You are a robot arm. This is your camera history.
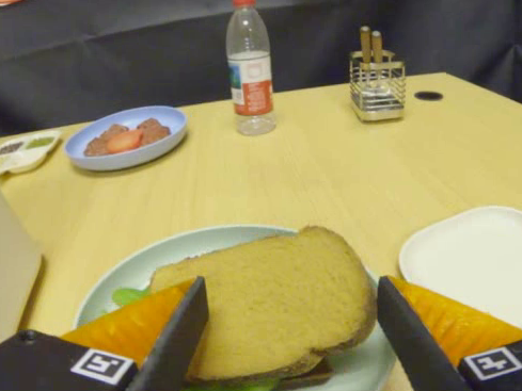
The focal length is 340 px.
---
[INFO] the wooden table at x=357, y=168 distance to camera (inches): 15.5
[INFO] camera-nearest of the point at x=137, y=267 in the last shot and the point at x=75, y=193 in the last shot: point at x=137, y=267 in the last shot
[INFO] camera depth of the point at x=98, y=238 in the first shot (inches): 13.0
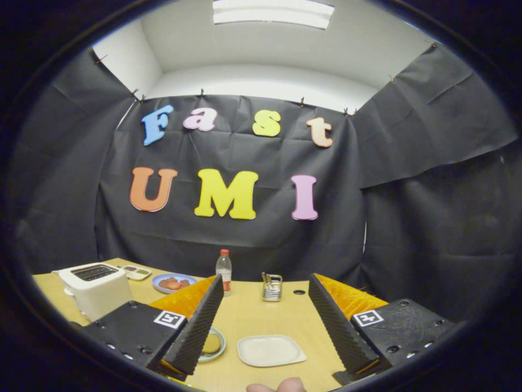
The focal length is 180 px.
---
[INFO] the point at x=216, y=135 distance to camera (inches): 42.3
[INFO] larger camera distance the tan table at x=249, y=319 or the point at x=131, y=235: point at x=131, y=235
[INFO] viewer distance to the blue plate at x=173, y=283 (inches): 22.8
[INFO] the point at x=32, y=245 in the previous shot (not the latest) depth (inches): 10.6
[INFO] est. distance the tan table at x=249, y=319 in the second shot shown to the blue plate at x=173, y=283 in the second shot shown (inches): 14.5
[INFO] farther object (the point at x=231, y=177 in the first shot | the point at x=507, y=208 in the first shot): point at x=231, y=177 in the first shot
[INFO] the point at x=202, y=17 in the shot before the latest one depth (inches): 27.0
